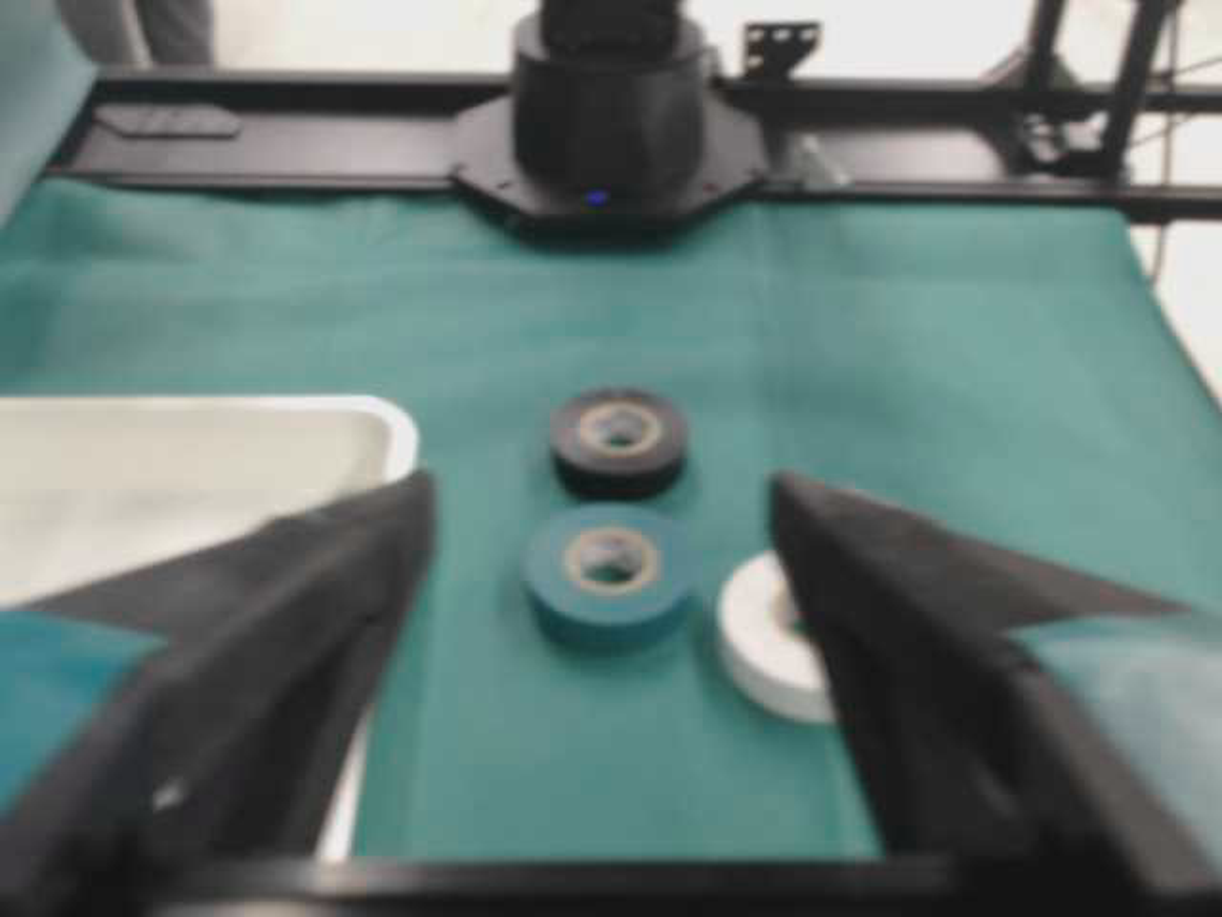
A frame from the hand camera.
Query: Is the black tape's width bigger than 1in? Yes or no?
Result: yes
Query: Range to the black tape? Answer in inches.
Result: 22.5in
